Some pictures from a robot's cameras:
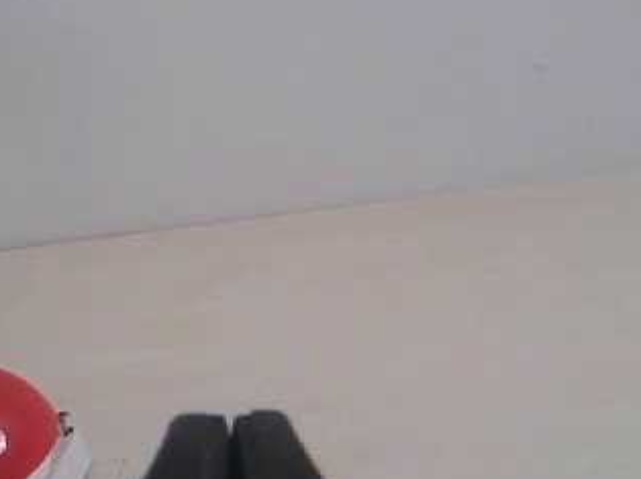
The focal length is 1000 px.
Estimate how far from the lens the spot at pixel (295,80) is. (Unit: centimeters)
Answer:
66.6 centimetres from the camera.
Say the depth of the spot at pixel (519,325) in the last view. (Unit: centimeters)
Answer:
It's 53.5 centimetres away.
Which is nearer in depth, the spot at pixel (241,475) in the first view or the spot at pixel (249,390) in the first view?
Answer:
The spot at pixel (241,475) in the first view, I think.
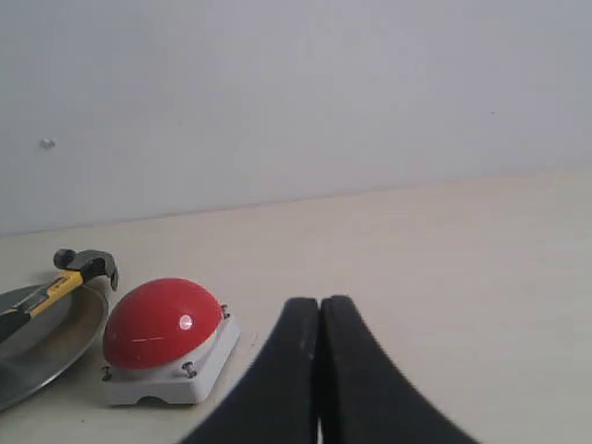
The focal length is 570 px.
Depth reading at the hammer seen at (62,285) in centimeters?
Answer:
58.2 centimetres.
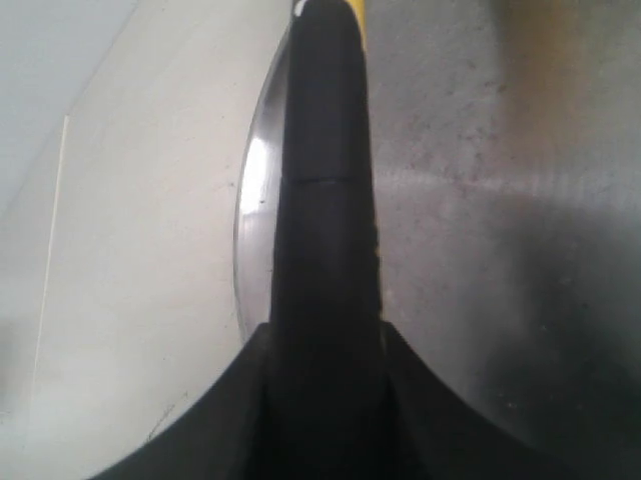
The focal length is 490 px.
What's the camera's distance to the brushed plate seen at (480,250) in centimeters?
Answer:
About 13.6 centimetres.
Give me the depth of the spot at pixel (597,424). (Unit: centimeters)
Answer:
About 10.4 centimetres.
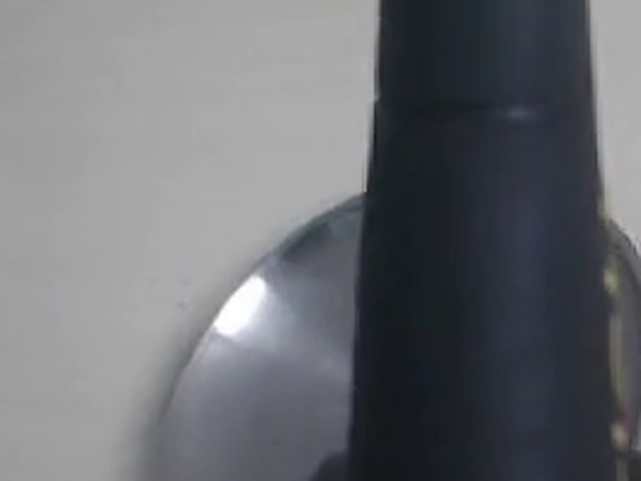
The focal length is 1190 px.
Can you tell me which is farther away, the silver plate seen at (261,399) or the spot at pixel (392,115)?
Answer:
I'd go with the silver plate seen at (261,399).
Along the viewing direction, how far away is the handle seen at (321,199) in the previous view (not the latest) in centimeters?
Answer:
About 9.0 centimetres from the camera.
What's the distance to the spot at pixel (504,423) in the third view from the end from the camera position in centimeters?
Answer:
35.4 centimetres or so.
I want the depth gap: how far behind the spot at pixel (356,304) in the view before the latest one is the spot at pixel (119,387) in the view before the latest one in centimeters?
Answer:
I'd say 25.9 centimetres.
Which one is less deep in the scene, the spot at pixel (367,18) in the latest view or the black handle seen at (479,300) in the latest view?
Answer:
The black handle seen at (479,300) in the latest view, I think.
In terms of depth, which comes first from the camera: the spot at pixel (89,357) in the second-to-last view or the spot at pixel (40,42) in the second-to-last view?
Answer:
The spot at pixel (89,357) in the second-to-last view sits closer.
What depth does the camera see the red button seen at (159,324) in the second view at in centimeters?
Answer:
43.5 centimetres from the camera.
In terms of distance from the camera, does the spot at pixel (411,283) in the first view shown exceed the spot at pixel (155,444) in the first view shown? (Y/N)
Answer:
Y
